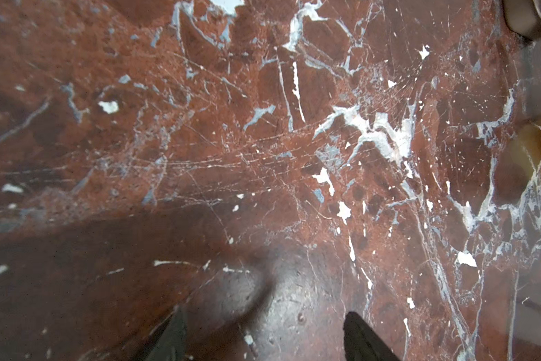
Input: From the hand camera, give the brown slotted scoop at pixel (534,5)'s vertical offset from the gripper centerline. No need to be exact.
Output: Viewed through the wrist-mounted camera, the brown slotted scoop at pixel (534,5) is displaced vertically from the gripper's boresight by 14 cm up.
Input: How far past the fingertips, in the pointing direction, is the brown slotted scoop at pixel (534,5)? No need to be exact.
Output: Along the tool axis, the brown slotted scoop at pixel (534,5) sits beyond the tool tip by 21 cm.
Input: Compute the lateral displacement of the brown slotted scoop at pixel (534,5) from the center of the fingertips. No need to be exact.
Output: The horizontal offset in the image from the tool tip to the brown slotted scoop at pixel (534,5) is 26 cm to the right.
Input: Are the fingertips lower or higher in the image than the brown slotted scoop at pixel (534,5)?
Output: The fingertips are lower in the image.
